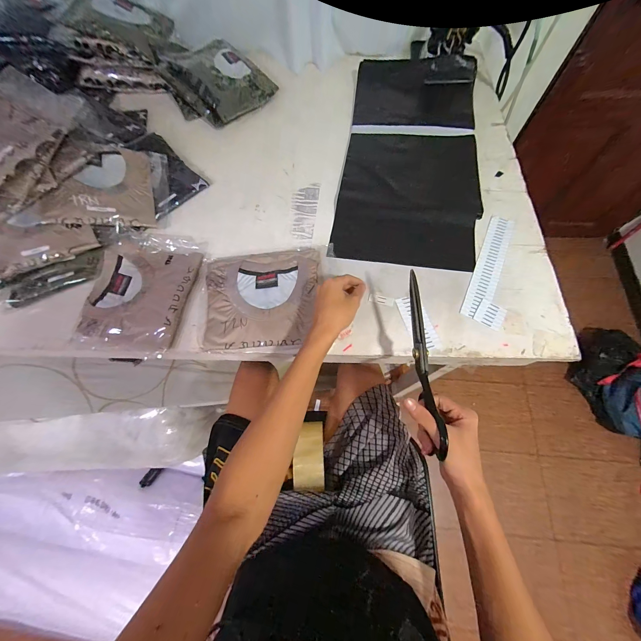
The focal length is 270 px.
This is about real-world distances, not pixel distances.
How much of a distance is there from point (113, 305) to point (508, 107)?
1.04 metres

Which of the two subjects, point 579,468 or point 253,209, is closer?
point 253,209

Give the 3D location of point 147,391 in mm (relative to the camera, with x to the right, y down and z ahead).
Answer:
(-472, 194, 751)

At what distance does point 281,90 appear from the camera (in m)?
0.72

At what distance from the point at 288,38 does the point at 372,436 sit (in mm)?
973

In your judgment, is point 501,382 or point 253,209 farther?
point 501,382

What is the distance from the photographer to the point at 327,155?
626mm

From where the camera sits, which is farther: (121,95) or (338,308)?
(121,95)

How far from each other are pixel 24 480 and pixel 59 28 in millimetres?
1354

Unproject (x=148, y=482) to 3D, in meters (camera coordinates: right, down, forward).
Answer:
(-0.640, 0.601, 1.020)

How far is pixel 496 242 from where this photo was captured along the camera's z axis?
52.8cm

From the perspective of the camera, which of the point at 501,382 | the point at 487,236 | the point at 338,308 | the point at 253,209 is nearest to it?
the point at 338,308

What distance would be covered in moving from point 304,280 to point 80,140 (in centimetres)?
48.3

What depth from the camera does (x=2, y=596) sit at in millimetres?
991

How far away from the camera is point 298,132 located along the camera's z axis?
26.07 inches

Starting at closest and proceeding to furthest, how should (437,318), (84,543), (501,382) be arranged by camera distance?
(437,318)
(84,543)
(501,382)

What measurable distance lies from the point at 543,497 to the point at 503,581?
1.16 m

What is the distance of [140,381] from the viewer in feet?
2.44

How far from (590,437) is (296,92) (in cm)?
170.7

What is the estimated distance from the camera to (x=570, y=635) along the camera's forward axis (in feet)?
3.11

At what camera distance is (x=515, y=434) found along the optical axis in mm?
1195

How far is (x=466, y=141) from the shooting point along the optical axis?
0.61 meters

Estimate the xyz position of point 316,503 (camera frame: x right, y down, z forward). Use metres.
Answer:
(-0.005, 0.273, 0.410)
